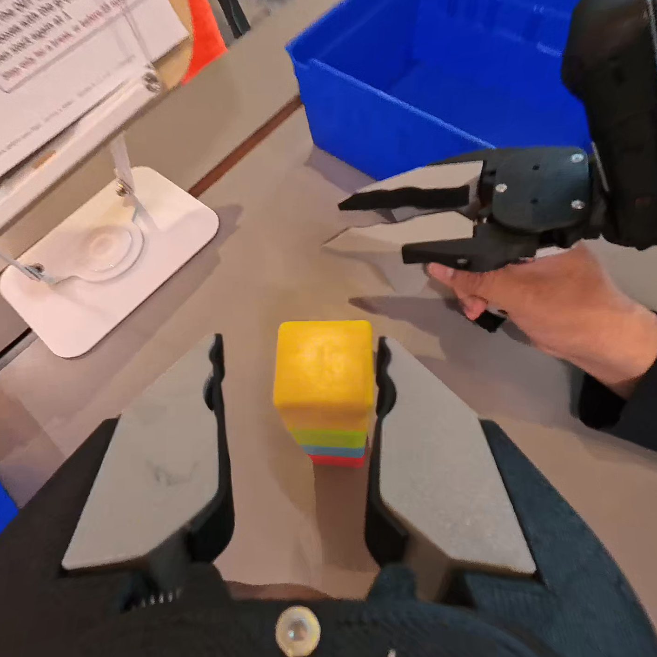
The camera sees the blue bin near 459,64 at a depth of 49.7 cm.
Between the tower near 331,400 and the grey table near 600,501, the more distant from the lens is the grey table.
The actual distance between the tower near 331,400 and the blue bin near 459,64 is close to 51.0 cm.
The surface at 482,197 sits 26.7 cm from the camera.
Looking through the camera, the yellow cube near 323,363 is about 14.8 cm away.
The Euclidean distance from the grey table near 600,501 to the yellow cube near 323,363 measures 26.3 cm.
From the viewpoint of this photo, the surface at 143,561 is 5.5 cm away.
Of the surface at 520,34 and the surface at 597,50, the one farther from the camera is the surface at 520,34.
